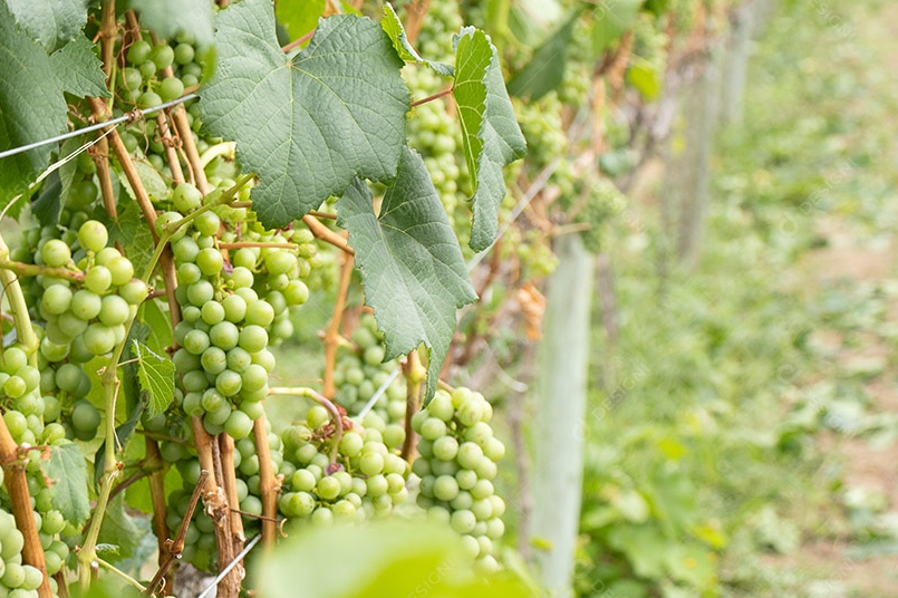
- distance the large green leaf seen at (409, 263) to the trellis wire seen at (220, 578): 221 mm.
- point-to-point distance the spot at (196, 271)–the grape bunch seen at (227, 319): 32 mm.
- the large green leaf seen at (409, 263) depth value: 927 mm.
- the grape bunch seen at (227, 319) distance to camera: 863 mm.
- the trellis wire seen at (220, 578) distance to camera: 860 mm.
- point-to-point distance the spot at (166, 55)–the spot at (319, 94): 93 mm.
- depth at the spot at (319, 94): 888 mm.
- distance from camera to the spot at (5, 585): 771 mm.
